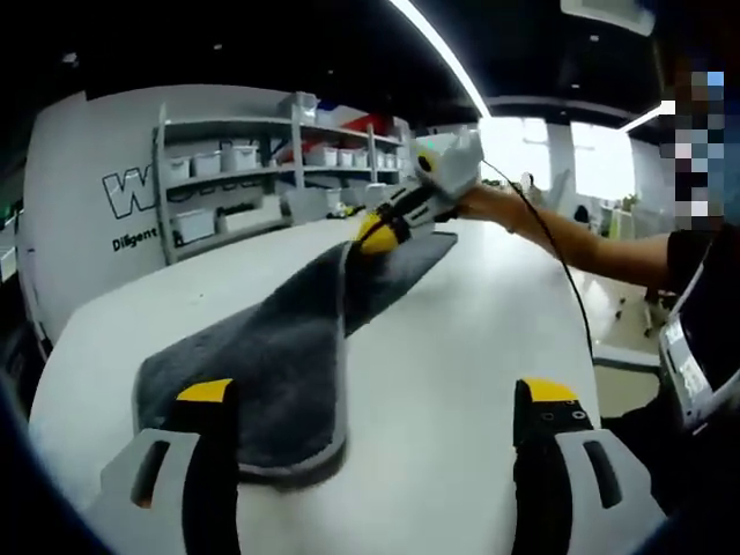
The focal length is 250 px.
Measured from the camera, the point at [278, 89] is 8.3 feet away.
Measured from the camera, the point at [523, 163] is 15.1 feet away.
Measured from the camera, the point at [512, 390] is 0.5 feet away.
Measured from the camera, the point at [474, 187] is 1.0 feet away.
